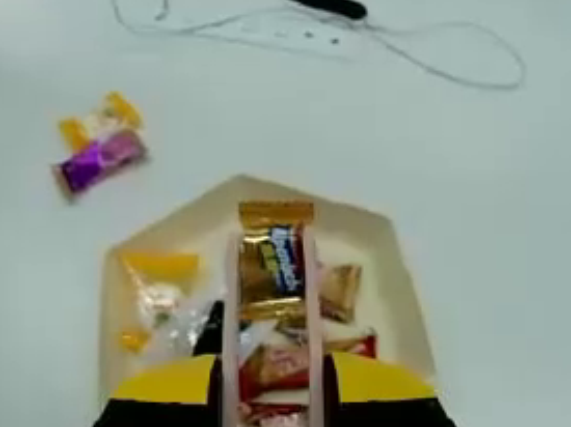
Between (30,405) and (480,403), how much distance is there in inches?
11.74

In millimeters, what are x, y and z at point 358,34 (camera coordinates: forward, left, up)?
(482, -87, 210)

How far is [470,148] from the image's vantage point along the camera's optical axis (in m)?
0.38

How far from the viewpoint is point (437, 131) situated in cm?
38.9

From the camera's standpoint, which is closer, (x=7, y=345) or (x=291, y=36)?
(x=7, y=345)

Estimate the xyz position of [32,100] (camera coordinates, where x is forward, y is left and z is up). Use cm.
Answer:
(42.3, 28.5, 11.9)

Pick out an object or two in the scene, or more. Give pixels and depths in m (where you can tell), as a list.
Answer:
- thin cable [434,54]
- container [376,241]: 0.300 m

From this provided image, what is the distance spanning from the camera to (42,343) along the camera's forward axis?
273 millimetres

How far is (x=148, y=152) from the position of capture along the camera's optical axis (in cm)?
37.6

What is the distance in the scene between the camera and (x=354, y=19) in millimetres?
490

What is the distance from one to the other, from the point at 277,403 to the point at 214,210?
144 millimetres

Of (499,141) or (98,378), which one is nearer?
(98,378)

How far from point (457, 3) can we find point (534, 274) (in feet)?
1.38

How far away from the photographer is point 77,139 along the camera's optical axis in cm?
36.4

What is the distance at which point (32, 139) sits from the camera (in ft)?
1.27

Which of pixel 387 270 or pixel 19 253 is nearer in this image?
pixel 387 270

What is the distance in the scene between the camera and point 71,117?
15.96 inches
